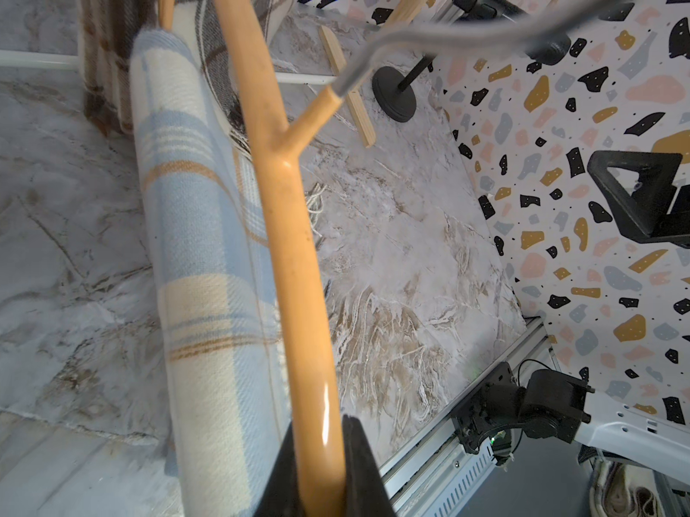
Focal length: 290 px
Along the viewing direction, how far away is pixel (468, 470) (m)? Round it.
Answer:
I'd say 0.48 m.
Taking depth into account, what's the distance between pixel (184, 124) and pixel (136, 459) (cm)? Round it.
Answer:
Best guess: 28 cm.
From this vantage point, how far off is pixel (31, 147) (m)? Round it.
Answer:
About 0.26 m from the camera.
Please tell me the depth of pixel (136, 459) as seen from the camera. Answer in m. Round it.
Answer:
About 0.25 m from the camera.
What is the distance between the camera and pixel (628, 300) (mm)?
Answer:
That's 619 mm.
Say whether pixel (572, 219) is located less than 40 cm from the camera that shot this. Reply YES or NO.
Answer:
NO
